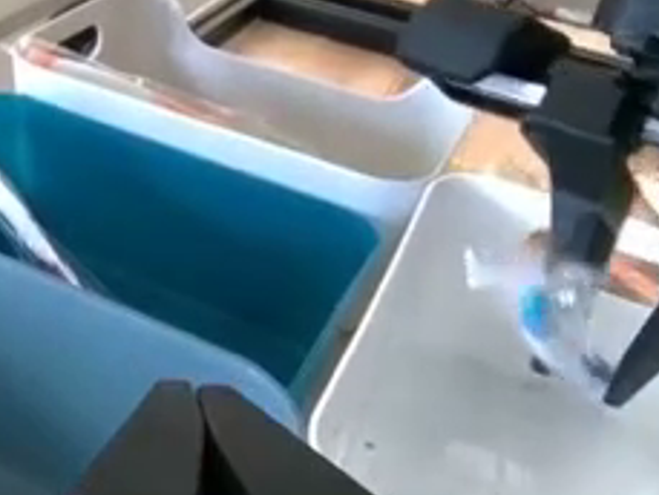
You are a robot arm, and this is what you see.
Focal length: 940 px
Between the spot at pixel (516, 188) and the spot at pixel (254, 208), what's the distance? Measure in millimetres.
102mm
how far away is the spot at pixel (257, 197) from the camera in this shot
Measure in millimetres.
385mm
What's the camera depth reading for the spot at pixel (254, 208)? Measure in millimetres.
387mm
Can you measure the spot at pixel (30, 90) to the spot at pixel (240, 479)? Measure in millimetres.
357mm
